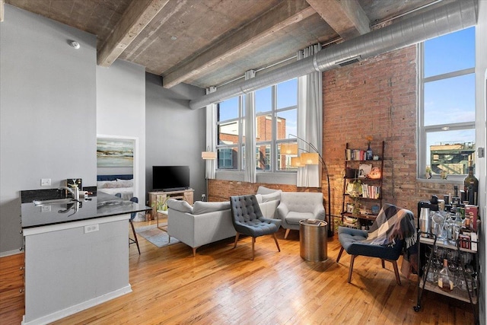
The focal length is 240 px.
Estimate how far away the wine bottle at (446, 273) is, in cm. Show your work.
Edge pixels: (445, 258), (445, 291)
Real size ~ 32.8 cm
Size in pixels = 291 - 258 = 33 px
Depth = focal length * real size / size in pixels = 240 * 32.8 / 33 = 238.5 cm
